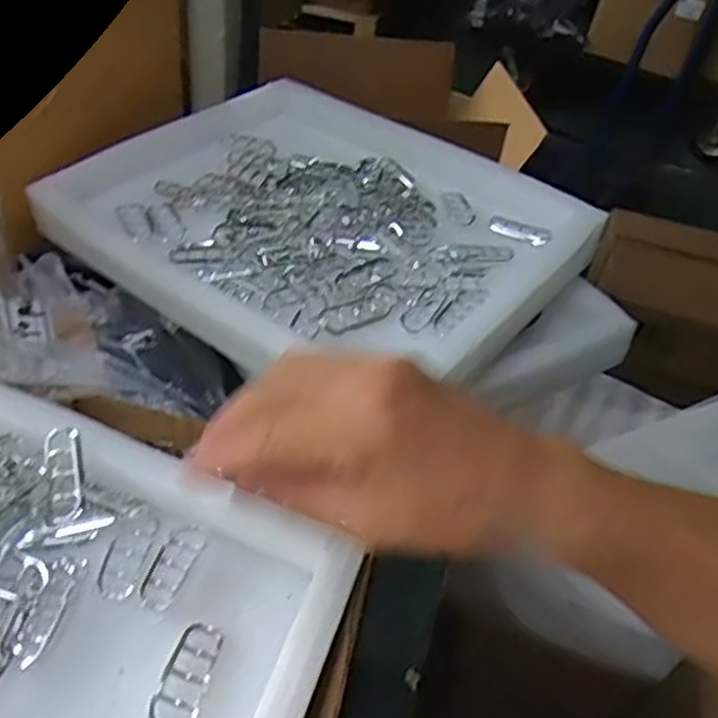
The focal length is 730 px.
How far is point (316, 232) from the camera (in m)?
0.557
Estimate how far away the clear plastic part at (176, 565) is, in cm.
38.2
